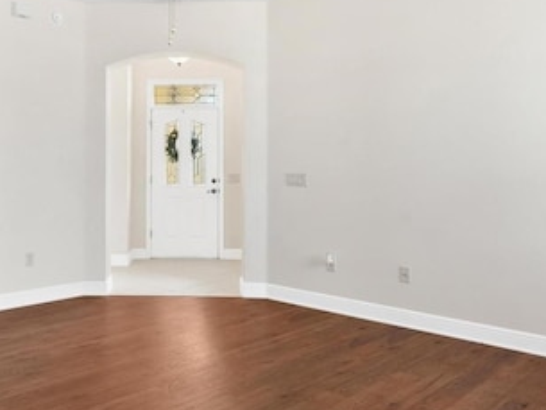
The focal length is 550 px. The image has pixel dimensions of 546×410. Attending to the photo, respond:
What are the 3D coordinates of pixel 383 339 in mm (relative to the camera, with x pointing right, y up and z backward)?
(797, -1010, -4425)

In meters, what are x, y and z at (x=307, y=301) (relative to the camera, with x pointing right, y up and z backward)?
(0.28, -0.91, -5.37)

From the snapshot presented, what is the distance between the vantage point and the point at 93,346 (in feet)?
12.6

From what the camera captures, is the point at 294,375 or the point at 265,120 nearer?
the point at 294,375

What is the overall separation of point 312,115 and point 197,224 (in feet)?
10.3

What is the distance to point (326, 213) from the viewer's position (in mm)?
5247

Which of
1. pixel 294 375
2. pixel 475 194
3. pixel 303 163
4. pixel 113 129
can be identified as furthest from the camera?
pixel 113 129

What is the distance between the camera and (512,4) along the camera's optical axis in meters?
4.28

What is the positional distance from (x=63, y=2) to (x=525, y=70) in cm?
405

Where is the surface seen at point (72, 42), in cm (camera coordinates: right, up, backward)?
(-203, 165, -518)

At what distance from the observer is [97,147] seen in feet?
17.6

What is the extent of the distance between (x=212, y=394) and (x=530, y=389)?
6.12 ft

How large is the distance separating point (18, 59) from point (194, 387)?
343 centimetres

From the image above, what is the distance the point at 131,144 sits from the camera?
771cm

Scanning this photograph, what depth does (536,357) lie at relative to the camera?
4201mm

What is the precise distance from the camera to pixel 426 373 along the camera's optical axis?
3.72 meters

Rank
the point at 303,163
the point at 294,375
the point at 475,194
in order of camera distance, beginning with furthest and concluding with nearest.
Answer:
the point at 303,163, the point at 475,194, the point at 294,375

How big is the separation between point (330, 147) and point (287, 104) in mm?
637

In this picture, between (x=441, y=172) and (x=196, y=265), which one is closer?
(x=441, y=172)

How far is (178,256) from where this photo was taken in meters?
7.87

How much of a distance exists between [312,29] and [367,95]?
2.86 feet

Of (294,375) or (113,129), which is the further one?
(113,129)

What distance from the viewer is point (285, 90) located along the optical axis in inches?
214
